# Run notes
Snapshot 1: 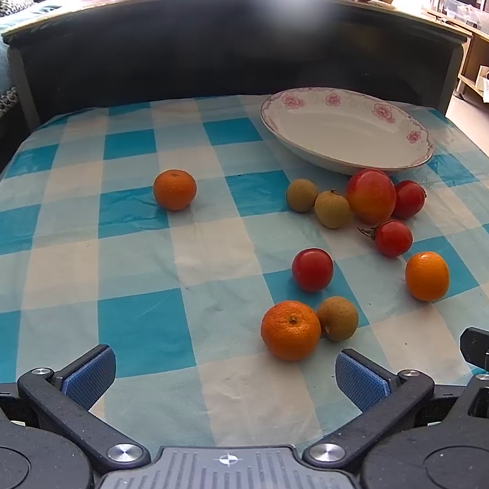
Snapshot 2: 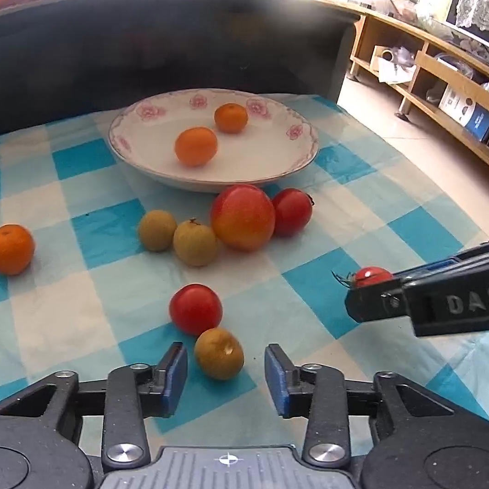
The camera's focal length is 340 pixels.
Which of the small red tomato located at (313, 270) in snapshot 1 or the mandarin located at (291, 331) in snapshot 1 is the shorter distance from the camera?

The mandarin.

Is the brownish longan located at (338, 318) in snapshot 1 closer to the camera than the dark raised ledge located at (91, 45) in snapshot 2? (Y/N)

Y.

